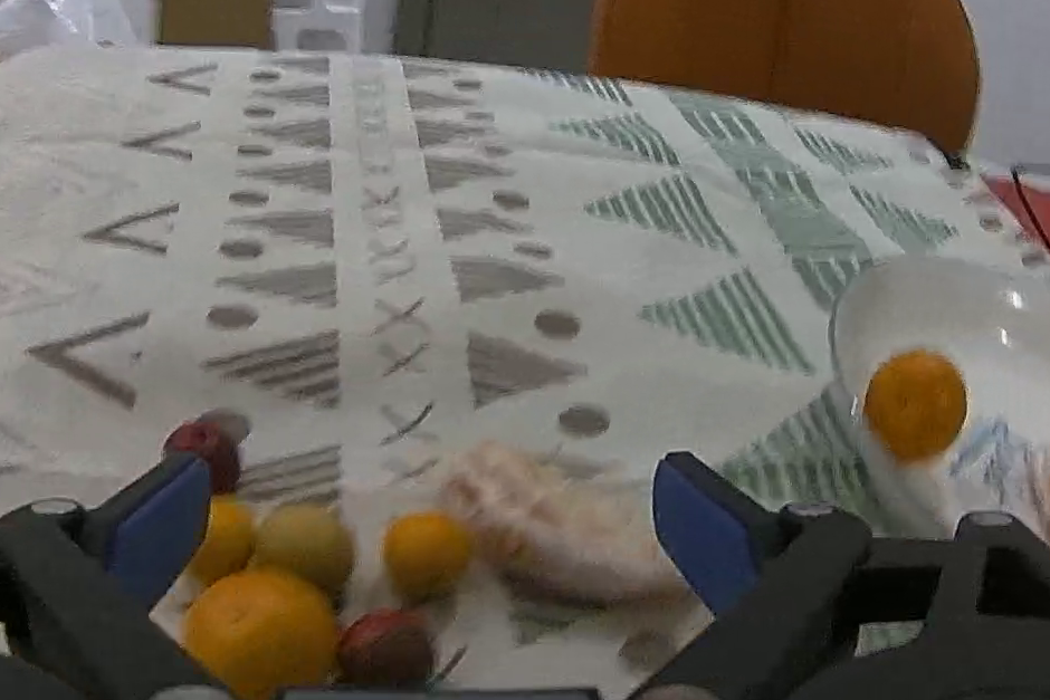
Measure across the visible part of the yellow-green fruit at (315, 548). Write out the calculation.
Real size ≈ 2.9 cm
Edges: (261, 518), (352, 569)
Size in pixels = sqrt((352 - 261)^2 + (569 - 518)^2) = 104 px
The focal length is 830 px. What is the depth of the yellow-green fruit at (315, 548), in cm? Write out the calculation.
Distance = focal length * real size / size in pixels = 830 * 2.9 / 104 = 23.1 cm
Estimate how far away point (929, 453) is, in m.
0.273
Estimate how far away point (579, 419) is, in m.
0.294
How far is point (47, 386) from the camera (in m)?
0.267
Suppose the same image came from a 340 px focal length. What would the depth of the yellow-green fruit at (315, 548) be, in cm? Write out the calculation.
Distance = focal length * real size / size in pixels = 340 * 2.9 / 104 = 9.5 cm
